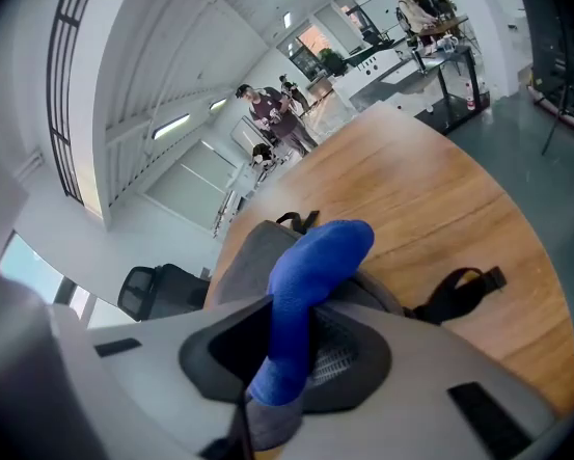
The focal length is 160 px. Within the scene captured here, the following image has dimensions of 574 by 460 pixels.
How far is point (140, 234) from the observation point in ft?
8.889

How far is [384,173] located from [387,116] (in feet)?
0.773

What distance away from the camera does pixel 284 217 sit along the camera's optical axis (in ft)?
1.524

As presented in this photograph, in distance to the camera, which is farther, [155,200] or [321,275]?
[155,200]

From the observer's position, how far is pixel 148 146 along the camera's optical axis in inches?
99.64

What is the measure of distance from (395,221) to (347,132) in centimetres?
40.7

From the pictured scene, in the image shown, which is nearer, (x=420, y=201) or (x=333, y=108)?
(x=420, y=201)

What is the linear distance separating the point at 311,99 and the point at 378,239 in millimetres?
6025

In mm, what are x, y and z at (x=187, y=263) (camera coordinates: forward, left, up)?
(3297, 2323, -805)

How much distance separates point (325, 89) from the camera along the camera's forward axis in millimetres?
3979

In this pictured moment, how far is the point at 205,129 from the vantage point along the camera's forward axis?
5022mm

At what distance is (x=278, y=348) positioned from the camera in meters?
0.089

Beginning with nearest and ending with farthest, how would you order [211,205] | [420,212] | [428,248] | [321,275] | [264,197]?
[321,275], [428,248], [420,212], [264,197], [211,205]

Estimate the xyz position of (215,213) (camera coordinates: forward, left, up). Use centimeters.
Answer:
(446.9, 216.0, 48.5)

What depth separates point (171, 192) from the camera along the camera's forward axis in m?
3.634

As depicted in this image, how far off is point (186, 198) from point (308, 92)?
16.872 feet

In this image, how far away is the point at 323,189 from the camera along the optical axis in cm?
43.4

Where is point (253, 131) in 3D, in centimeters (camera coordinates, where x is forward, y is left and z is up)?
(522.4, 125.9, 372.0)

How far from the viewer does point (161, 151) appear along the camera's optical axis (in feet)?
11.012

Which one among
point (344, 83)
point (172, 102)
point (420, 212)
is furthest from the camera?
point (344, 83)

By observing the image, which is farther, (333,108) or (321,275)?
(333,108)

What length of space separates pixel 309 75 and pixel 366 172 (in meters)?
5.949

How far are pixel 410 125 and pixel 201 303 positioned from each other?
4.432 ft
